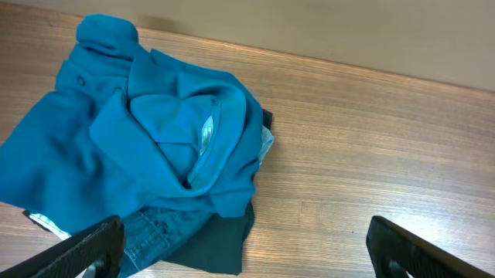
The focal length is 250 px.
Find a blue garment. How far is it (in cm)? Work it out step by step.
Pixel: (102, 158)
Edges: (41, 99), (246, 204)
Size in the image = sqrt((246 - 41)^2 + (204 - 99)^2) = 230 px
True size ≈ 26.5 cm
Distance = focal length * true size / size in the image = 250 * 26.5 / 230 = 28.8 cm
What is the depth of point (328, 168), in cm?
45.3
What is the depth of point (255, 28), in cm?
44.6
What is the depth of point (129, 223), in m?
0.285
